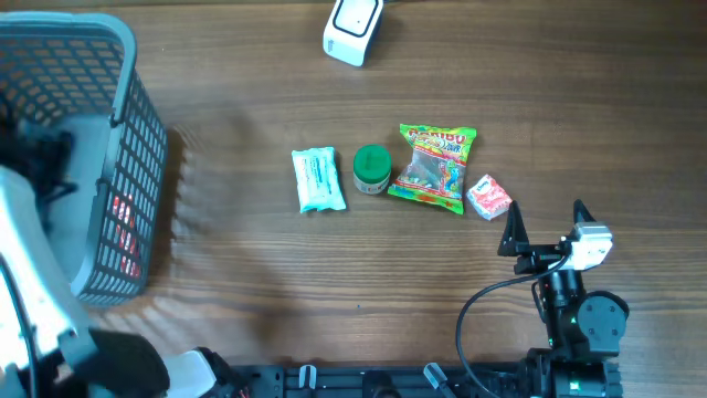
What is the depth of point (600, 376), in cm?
63.1
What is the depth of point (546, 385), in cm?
63.7
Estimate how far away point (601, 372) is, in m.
0.636
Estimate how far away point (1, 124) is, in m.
0.535
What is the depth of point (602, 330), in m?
0.580
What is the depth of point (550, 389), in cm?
63.5
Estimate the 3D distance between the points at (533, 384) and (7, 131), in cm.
70.8
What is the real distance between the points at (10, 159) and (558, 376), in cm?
65.1
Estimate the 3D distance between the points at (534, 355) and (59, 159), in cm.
68.4
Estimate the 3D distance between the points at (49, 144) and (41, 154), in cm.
1.5
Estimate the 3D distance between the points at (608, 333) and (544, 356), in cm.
10.1
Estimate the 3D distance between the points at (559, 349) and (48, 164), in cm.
72.1
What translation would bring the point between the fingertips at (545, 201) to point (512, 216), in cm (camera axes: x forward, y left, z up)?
-0.7, 5.1, -2.1
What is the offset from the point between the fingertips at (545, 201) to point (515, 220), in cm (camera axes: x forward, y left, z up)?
-3.5, 5.5, -2.6
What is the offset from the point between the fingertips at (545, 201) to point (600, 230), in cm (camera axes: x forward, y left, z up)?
-4.1, -6.1, -4.0
